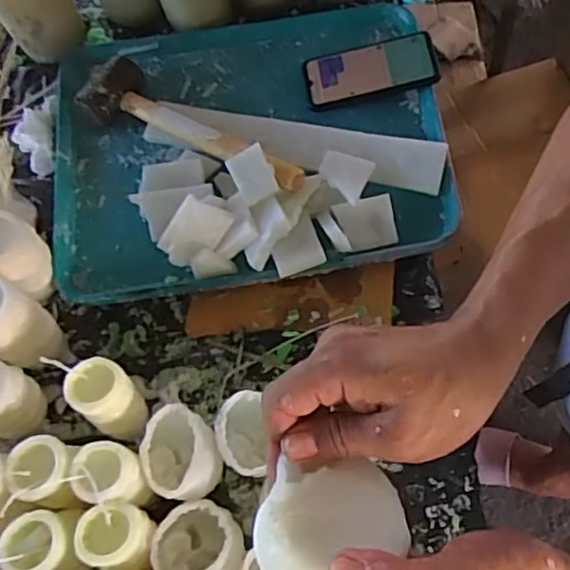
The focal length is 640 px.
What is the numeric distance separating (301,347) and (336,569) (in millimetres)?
397

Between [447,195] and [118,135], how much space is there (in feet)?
1.333

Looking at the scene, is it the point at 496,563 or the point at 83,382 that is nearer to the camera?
the point at 496,563

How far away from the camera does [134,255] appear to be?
74.9 cm

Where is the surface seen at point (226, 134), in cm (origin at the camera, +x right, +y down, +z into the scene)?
(-6.4, -16.8, 72.6)

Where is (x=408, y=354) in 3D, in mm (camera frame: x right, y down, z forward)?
(62, 35, 318)

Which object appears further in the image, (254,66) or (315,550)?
(254,66)

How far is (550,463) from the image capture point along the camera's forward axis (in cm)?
119.4

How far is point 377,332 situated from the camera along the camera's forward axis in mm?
333

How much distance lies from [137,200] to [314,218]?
7.76 inches

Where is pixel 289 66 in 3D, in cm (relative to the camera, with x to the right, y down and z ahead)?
(0.8, -27.7, 81.7)

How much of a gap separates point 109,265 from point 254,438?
0.883 feet

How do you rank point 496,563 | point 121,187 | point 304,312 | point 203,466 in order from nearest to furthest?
point 496,563, point 203,466, point 304,312, point 121,187

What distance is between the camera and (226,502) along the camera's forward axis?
0.610 metres

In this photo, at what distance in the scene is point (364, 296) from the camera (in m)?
0.686

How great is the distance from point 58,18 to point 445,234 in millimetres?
571

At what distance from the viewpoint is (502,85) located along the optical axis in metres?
1.053

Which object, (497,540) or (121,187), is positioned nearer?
(497,540)

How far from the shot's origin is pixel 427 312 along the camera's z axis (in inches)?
26.67

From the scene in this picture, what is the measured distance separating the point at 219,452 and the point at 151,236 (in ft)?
0.868

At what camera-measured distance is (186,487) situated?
58.5cm

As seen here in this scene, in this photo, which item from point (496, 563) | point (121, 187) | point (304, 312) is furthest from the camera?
point (121, 187)

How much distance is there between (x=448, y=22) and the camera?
1222 millimetres
